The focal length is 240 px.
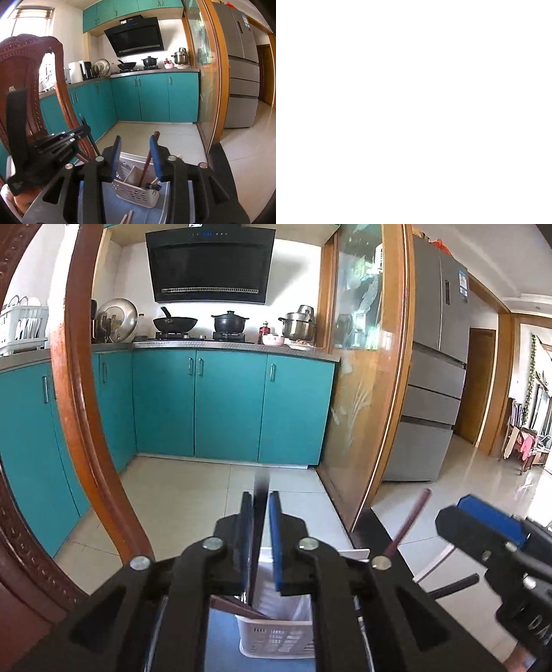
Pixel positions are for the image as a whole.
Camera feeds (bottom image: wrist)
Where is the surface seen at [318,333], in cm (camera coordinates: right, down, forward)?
(34.4, -89.5, 166.0)

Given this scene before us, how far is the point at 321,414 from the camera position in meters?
1.49

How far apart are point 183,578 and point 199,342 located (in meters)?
1.39

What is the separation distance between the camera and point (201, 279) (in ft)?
4.35

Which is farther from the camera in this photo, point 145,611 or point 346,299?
point 346,299

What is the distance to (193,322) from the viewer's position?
1.36 m

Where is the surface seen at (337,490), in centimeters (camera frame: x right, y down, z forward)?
(35.4, 24.3, 130.2)

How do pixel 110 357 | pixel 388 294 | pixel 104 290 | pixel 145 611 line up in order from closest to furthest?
pixel 145 611 → pixel 388 294 → pixel 110 357 → pixel 104 290

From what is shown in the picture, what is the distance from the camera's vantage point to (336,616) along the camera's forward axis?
1.92 inches

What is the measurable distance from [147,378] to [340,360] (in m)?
1.21

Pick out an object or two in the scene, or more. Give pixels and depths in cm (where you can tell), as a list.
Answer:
- white perforated utensil basket (276, 634): 17.1 cm
- fridge (433, 366): 126.0 cm
- glass sliding door (364, 366)

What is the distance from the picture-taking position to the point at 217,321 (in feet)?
4.54

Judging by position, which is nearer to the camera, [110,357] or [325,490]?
[110,357]

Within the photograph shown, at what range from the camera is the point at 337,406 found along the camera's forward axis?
1402mm

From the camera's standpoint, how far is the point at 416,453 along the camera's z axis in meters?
1.50

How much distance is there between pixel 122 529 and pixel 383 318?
1131 millimetres

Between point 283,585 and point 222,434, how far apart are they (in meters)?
1.45

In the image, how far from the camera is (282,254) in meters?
1.44
